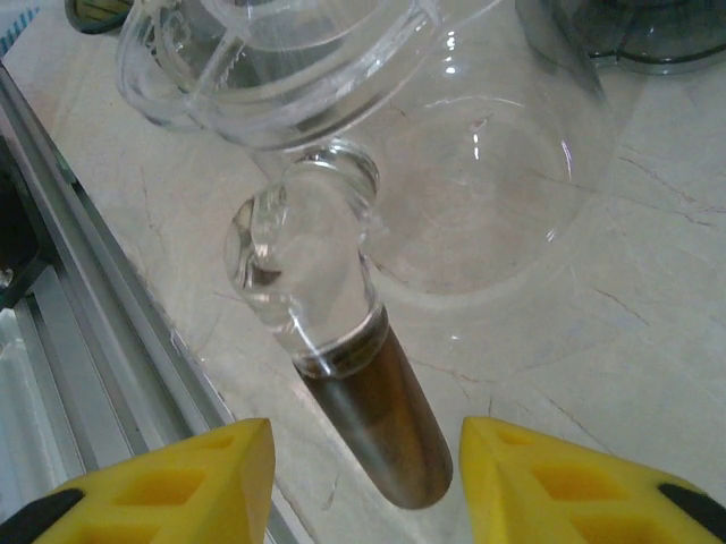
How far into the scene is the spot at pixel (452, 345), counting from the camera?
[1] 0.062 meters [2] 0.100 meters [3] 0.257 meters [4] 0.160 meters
4
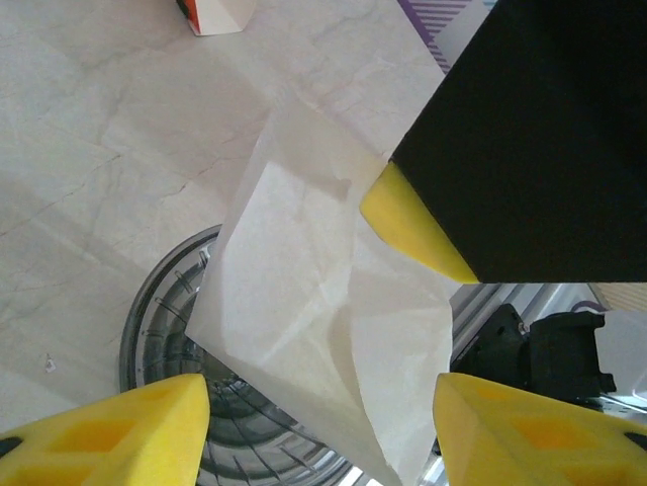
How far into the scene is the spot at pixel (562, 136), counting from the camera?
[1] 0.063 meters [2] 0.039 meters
1
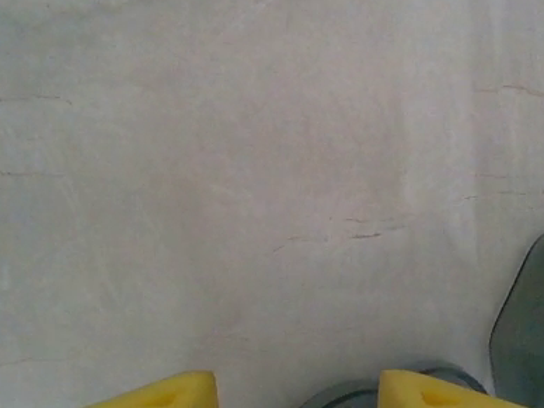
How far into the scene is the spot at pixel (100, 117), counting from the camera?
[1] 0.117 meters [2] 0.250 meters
1
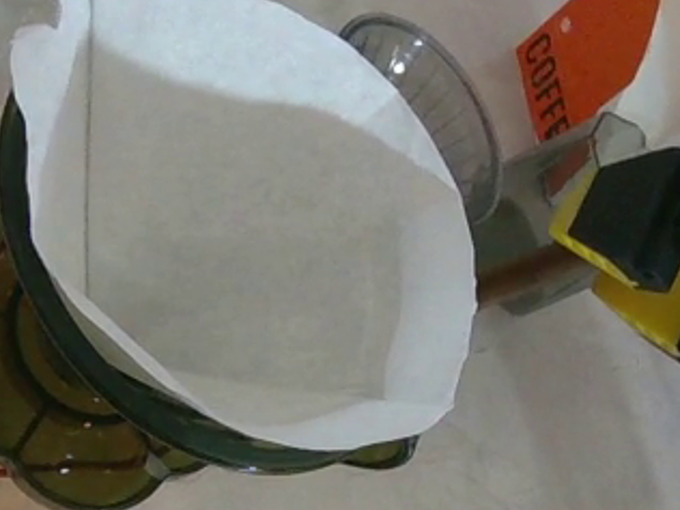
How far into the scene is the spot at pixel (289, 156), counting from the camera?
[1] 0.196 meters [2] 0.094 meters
1
